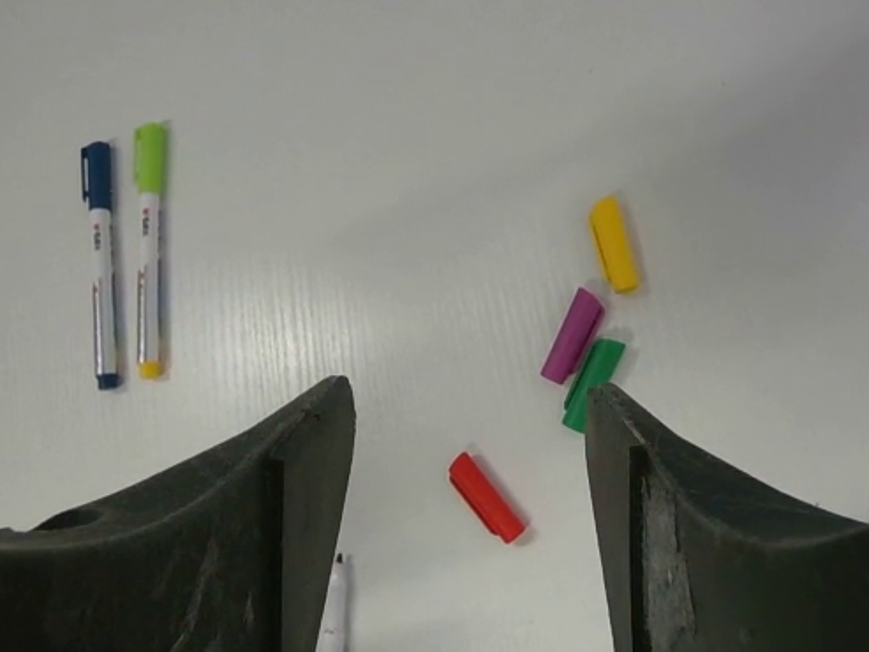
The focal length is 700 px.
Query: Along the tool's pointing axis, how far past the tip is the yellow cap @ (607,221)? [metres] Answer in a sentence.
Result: Looking down the gripper's axis, the fingertips are behind the yellow cap @ (607,221) by 0.140 metres.
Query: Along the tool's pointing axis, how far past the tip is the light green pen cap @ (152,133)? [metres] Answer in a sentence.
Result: Looking down the gripper's axis, the fingertips are behind the light green pen cap @ (152,133) by 0.233 metres.
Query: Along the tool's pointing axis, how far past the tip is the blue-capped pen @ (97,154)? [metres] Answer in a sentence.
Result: Looking down the gripper's axis, the fingertips are behind the blue-capped pen @ (97,154) by 0.229 metres.
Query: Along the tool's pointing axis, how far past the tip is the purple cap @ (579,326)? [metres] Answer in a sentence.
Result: Looking down the gripper's axis, the fingertips are behind the purple cap @ (579,326) by 0.102 metres.
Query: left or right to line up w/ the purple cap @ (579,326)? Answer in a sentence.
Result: The lateral correction needed for the purple cap @ (579,326) is to the right.
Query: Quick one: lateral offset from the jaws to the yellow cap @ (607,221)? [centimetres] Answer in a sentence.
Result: Measured sideways from the fingers, the position of the yellow cap @ (607,221) is 5.1 centimetres to the right.
